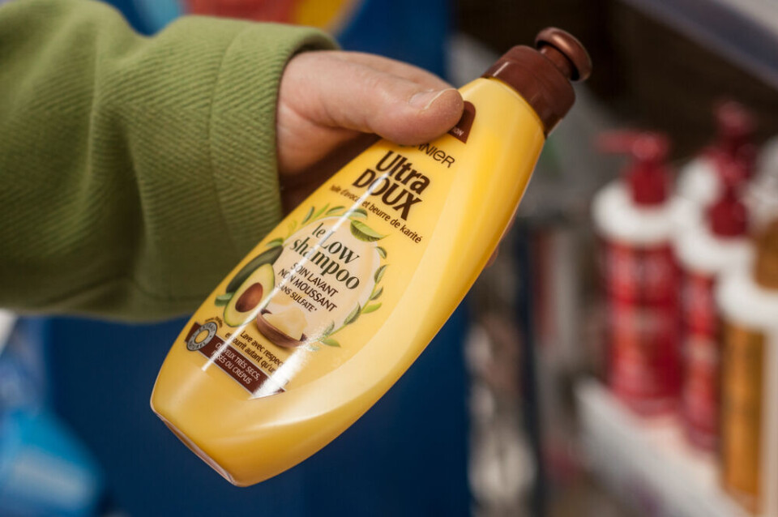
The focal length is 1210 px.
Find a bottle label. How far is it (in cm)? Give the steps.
Position in the image: (323, 273)
Edge pixels: (226, 373), (445, 154)
Span in the image = sqrt((445 - 226)**2 + (373 - 154)**2) = 310 px
True span ~ 10.7 cm
Depth = focal length * true span / span in the image = 1210 * 10.7 / 310 = 41.8 cm
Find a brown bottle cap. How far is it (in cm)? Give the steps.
Position in the image: (545, 73)
Edge pixels: (519, 93), (582, 44)
Span in the image = sqrt((582 - 519)**2 + (93 - 44)**2) = 80 px
True span ~ 2.8 cm
Depth = focal length * true span / span in the image = 1210 * 2.8 / 80 = 42.4 cm
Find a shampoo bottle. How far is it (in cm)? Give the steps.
Position in the image: (361, 275)
Edge pixels: (193, 450), (582, 48)
Span in the image = sqrt((582 - 193)**2 + (450 - 48)**2) = 559 px
True span ~ 19.3 cm
Depth = focal length * true span / span in the image = 1210 * 19.3 / 559 = 41.8 cm
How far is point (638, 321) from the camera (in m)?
0.603
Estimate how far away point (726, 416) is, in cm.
53.1
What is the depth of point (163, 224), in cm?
47.5
